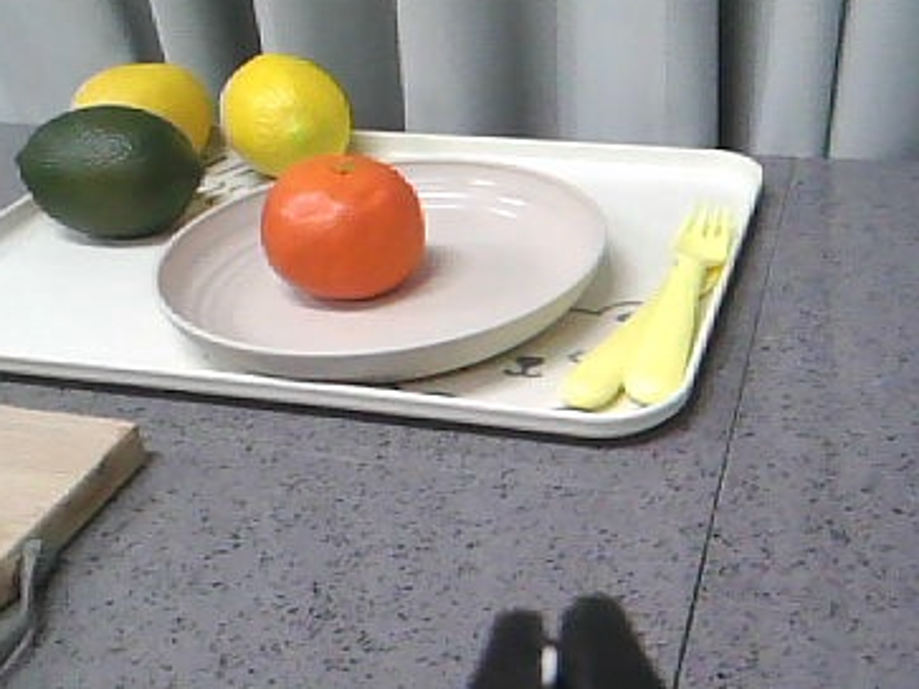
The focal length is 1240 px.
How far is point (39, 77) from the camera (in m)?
0.786
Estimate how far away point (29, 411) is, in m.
0.469
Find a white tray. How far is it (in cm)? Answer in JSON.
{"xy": [18, 297], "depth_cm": 58.3}
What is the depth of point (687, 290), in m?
0.524
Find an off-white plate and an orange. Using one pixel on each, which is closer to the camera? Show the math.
Off-white plate: at (515, 236), depth: about 61.0 cm
Orange: at (340, 224), depth: about 52.1 cm
Compare the depths: 52.1 < 61.0
Closer: orange
